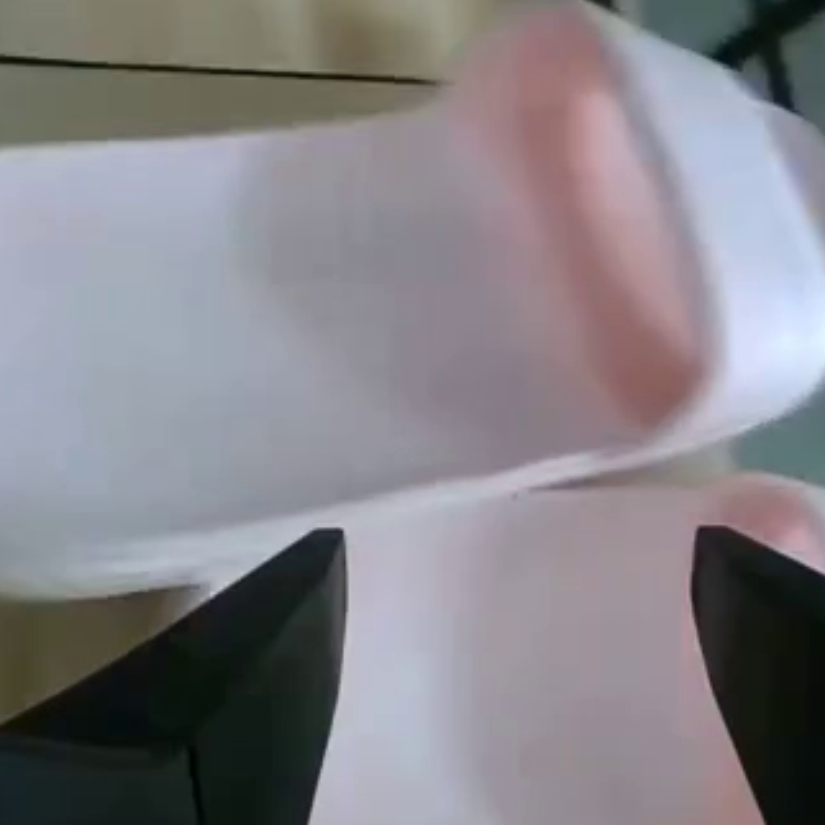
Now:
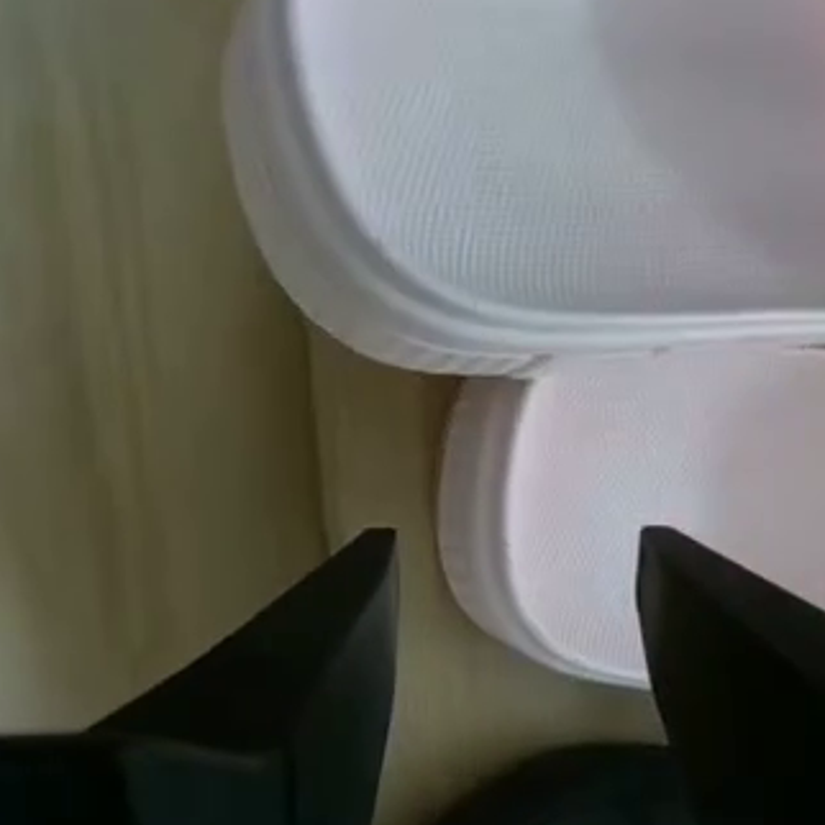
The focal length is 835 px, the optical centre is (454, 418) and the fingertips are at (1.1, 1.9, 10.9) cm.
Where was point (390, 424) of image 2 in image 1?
[95, 643]
